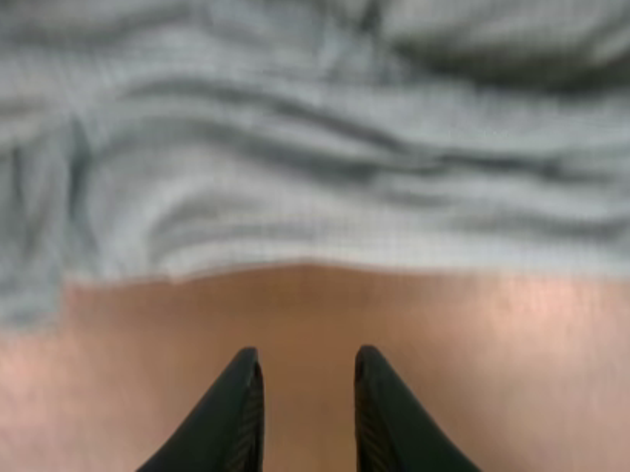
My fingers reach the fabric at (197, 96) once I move 4.4cm to the left, 2.2cm up and 11.8cm forward.
